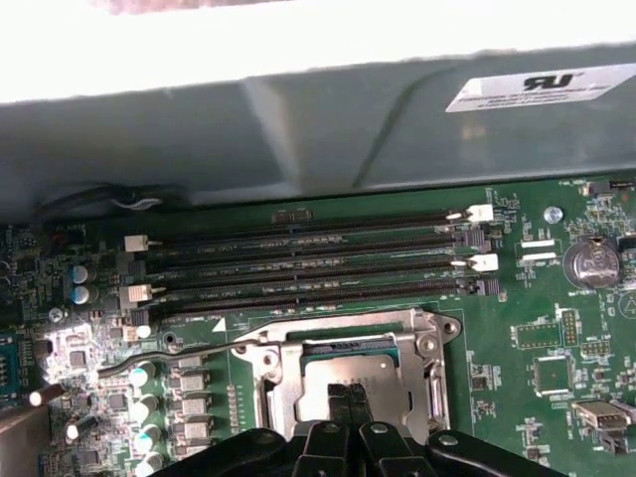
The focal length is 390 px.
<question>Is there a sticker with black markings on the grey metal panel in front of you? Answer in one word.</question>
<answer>Yes</answer>
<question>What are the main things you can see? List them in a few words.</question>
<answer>Circuit board, processor socket, memory slots, coin battery, metal case wall, black gripper</answer>
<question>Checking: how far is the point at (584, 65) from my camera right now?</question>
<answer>I'd say 6.1 cm.</answer>
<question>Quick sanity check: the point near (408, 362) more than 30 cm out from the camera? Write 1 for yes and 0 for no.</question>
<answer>0</answer>
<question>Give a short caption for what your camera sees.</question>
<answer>Black gripper over a computer motherboard's processor</answer>
